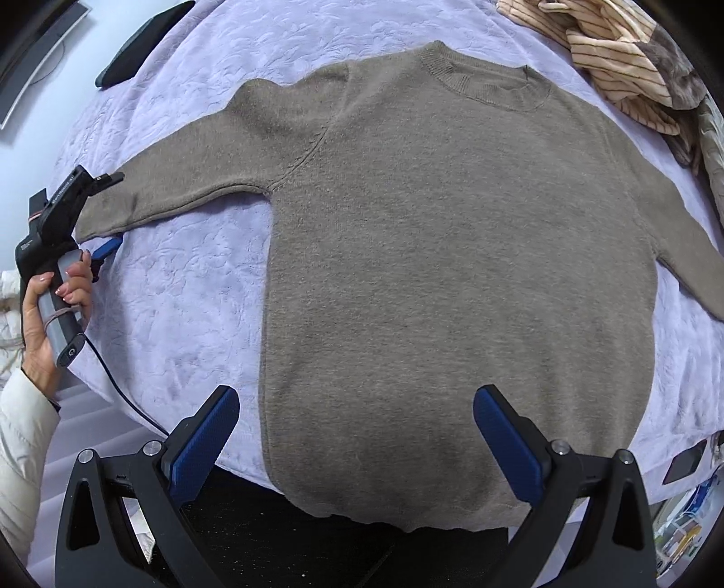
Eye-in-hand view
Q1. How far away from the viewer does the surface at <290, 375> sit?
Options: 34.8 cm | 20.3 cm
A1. 20.3 cm

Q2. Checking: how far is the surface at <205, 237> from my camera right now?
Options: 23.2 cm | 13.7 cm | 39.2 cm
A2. 23.2 cm

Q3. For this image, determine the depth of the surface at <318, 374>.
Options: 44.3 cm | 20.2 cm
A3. 20.2 cm

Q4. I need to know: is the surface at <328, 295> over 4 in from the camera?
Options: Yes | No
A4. Yes

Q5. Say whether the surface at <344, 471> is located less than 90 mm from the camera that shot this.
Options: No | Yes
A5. No

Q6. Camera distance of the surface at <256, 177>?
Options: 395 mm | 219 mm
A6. 219 mm

